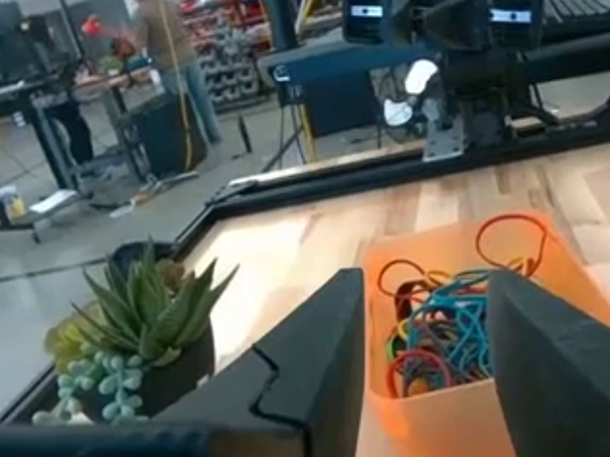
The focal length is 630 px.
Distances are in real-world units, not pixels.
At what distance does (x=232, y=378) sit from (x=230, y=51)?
365.8 centimetres

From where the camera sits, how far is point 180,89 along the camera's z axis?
3.436m

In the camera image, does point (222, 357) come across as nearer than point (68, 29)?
Yes

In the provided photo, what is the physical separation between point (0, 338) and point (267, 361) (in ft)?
8.334

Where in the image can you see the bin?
(427, 419)

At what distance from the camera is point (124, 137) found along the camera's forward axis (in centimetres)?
338.1

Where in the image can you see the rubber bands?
(452, 317)

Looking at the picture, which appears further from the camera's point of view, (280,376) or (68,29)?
(68,29)

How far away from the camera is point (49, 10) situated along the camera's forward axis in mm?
3509

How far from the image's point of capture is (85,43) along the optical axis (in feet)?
11.632

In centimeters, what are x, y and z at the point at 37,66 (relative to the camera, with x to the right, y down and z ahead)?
(-138.7, -85.2, 336.6)

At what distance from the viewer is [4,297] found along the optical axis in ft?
8.778

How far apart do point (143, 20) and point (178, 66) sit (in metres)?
0.316

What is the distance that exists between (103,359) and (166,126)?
10.344 ft

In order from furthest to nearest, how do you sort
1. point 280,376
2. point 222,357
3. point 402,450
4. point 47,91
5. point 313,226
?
point 47,91 > point 313,226 > point 222,357 > point 402,450 > point 280,376

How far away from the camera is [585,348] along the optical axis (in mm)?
73

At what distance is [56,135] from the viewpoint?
3.463m

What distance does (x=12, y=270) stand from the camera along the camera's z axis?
2907mm

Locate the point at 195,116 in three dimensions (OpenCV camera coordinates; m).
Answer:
(-0.590, -0.619, 3.483)
